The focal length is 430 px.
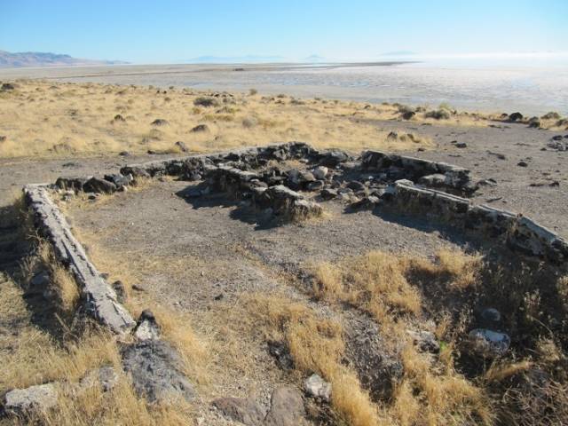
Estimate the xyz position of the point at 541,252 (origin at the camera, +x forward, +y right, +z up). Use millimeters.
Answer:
(6941, 4131, -633)

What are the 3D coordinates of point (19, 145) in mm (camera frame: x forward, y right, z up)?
(16312, -9976, 2557)

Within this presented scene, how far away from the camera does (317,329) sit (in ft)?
17.3

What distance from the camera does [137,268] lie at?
7059mm

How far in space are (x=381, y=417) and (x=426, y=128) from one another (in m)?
23.7

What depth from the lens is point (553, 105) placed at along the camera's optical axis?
3678cm

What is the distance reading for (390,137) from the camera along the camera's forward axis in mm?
20922

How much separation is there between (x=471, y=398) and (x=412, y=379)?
0.59 metres

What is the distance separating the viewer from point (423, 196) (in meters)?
9.39

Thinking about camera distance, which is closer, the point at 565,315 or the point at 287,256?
the point at 565,315

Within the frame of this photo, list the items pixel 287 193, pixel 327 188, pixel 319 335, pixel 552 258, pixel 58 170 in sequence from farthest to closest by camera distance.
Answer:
pixel 58 170 → pixel 327 188 → pixel 287 193 → pixel 552 258 → pixel 319 335

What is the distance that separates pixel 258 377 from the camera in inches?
180

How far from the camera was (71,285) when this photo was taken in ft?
18.6

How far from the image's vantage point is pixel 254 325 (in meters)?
5.44

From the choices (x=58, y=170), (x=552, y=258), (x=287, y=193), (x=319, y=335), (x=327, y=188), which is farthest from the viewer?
(x=58, y=170)

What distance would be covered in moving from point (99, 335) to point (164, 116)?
2221 cm

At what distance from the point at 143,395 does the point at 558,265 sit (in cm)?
625

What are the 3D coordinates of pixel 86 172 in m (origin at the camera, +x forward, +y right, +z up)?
(13.38, -6.10, 1.25)

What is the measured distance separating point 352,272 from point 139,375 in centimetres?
355

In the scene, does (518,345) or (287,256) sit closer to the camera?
(518,345)

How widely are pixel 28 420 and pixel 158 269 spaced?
3536 millimetres

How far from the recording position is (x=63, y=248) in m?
6.78

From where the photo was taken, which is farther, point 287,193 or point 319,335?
point 287,193
